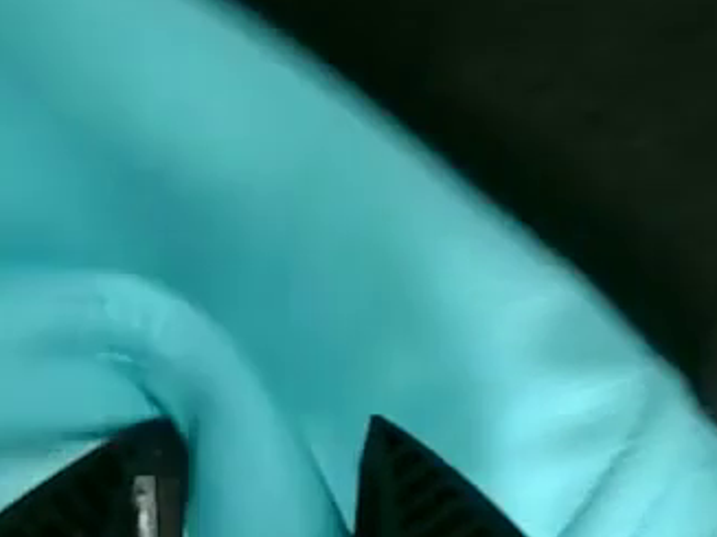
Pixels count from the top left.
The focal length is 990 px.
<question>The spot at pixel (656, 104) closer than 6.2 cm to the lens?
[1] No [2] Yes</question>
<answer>[1] No</answer>
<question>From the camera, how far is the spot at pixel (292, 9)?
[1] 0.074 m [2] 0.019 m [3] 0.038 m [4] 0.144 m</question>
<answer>[4] 0.144 m</answer>
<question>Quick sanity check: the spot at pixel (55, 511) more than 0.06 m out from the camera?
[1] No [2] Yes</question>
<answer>[2] Yes</answer>
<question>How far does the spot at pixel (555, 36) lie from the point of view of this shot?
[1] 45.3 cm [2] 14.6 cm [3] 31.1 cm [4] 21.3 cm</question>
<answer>[2] 14.6 cm</answer>
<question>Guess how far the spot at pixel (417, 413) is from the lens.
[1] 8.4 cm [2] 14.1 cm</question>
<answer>[2] 14.1 cm</answer>
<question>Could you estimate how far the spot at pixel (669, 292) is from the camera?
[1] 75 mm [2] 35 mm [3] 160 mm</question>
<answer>[3] 160 mm</answer>
